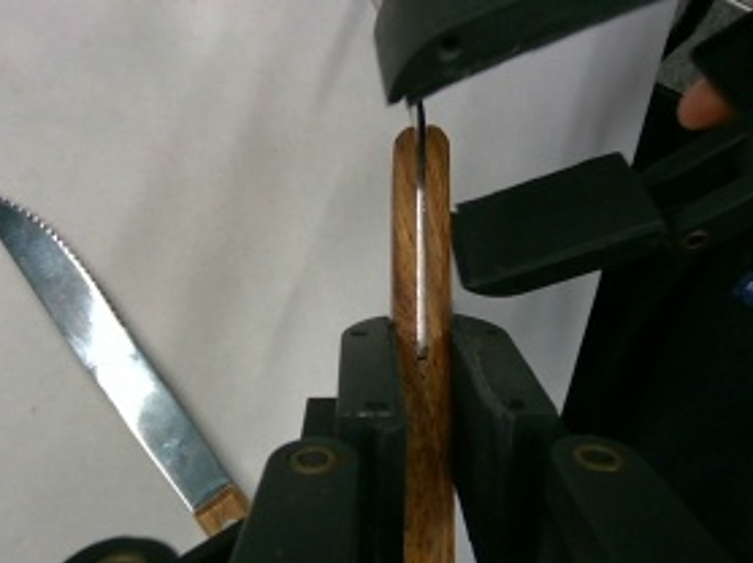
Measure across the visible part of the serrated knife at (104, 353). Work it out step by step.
Real size ≈ 1.4 cm
Opposite edges: (87, 366), (131, 335)
Size in pixels = √((131 - 87)² + (366 - 335)²) = 54 px
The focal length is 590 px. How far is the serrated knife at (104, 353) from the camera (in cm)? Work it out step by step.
Depth = focal length × real size / size in pixels = 590 × 1.4 / 54 = 15.3 cm
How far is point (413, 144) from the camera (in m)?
0.093
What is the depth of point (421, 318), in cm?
8.7
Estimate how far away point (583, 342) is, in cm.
22.2
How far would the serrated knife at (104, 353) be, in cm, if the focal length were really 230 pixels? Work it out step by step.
Depth = focal length × real size / size in pixels = 230 × 1.4 / 54 = 6.0 cm
